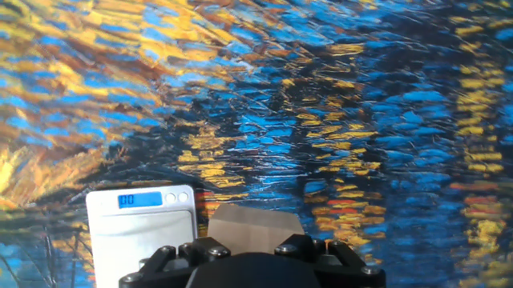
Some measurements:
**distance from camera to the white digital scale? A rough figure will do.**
Approximately 354 mm

